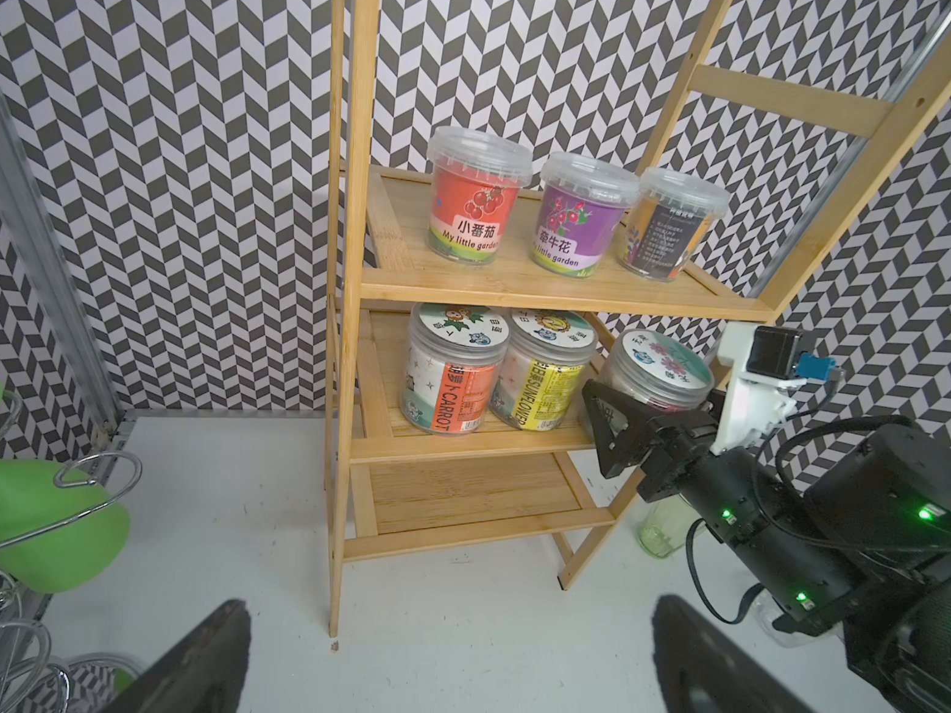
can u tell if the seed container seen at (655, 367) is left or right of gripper Right.
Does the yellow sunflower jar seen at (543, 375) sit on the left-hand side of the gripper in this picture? No.
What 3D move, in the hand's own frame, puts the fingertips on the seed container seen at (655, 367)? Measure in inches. Right by 7.3 in, down by 2.4 in, forward by 9.7 in.
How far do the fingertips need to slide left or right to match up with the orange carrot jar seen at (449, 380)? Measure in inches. Right by 0.6 in.
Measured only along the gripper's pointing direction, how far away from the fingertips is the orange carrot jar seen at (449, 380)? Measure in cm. Around 22.1 cm.
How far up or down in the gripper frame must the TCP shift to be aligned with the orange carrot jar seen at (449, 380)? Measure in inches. Down by 2.4 in.
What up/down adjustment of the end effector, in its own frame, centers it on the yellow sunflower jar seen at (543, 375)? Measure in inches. Down by 2.8 in.
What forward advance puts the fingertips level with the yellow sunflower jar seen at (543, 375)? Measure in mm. Around 252 mm.
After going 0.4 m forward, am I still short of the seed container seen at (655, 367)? No.
